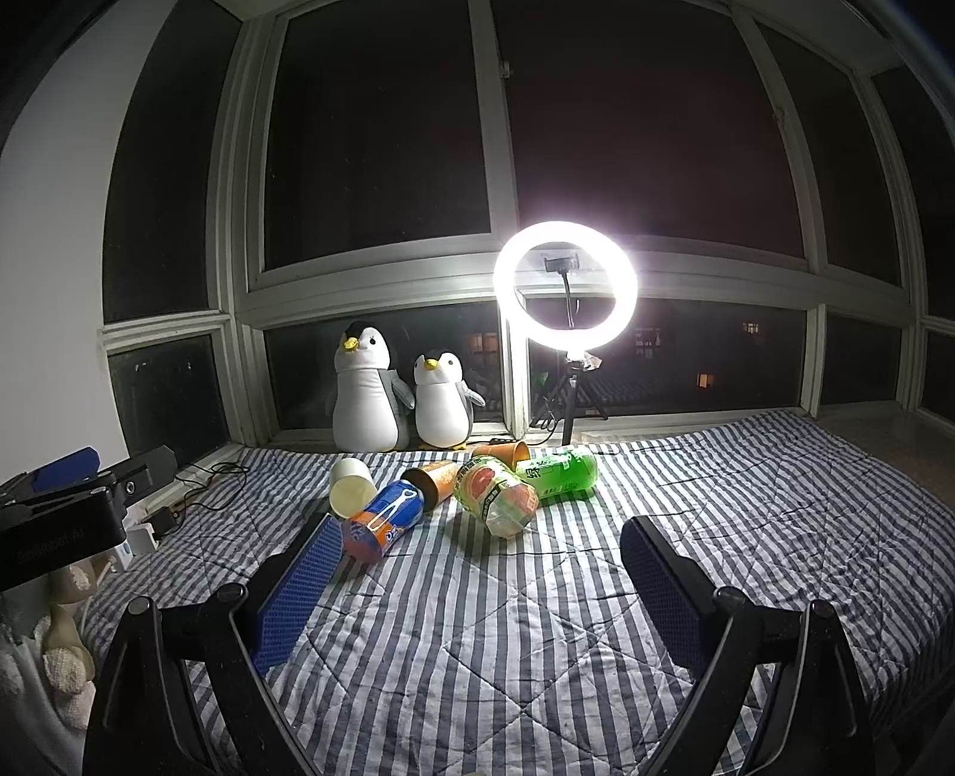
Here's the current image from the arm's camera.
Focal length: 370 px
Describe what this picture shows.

A two-jawed gripper reaches over a striped quilted cloth with several cups lying on it, with two plush penguins and a ring-shaped lamp by the windows behind.

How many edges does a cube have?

12 edges

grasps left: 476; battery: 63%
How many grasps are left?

476 grasps

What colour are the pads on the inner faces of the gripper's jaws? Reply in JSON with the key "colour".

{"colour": "blue"}

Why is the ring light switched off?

It isn't off; the ring light is glowing brightly.

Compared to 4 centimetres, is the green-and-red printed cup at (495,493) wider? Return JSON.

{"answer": true}

